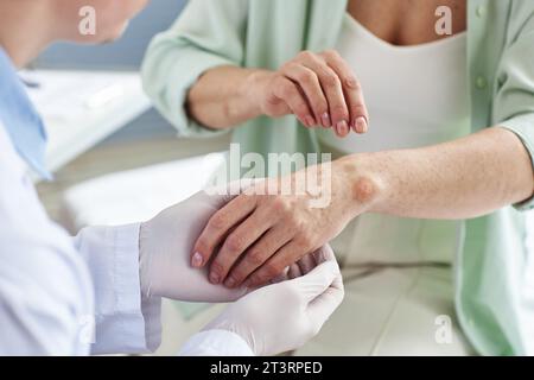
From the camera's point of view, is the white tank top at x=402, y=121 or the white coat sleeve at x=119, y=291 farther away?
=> I think the white tank top.
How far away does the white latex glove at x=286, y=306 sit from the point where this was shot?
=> The camera is 103.8 centimeters from the white latex glove at x=286, y=306.
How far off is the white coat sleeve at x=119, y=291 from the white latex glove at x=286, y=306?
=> approx 17.1 centimeters
